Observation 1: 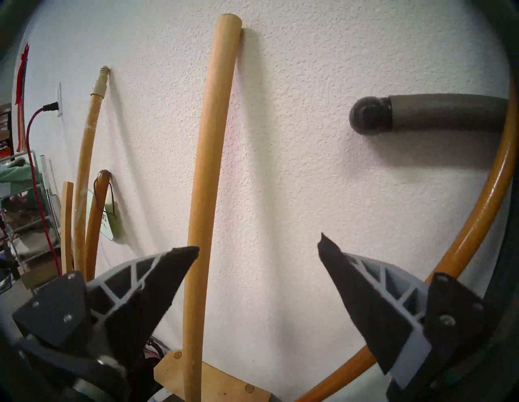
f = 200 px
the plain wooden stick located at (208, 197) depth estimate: 9 inches
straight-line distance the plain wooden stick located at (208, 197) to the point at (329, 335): 12 inches
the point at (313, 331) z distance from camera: 13 inches
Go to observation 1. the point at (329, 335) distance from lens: 12 inches
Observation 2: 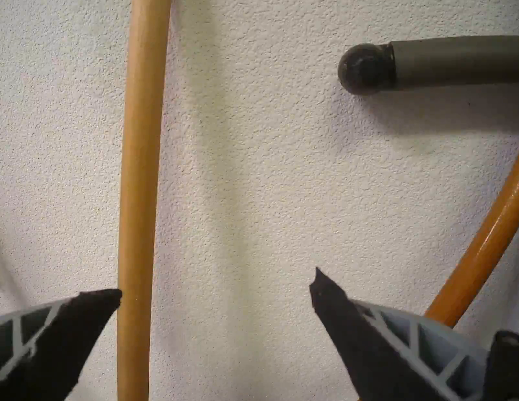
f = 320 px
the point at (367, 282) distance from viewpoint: 13 inches
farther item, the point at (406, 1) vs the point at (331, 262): the point at (331, 262)
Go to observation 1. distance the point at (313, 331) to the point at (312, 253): 7 inches
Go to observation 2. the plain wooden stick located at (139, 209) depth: 10 inches
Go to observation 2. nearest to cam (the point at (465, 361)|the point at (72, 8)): the point at (465, 361)
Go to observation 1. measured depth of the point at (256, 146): 11 inches
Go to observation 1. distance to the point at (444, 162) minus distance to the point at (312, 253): -4 inches
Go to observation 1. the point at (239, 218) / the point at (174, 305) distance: 15 inches
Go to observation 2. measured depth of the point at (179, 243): 14 inches
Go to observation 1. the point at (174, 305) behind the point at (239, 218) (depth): 8 inches
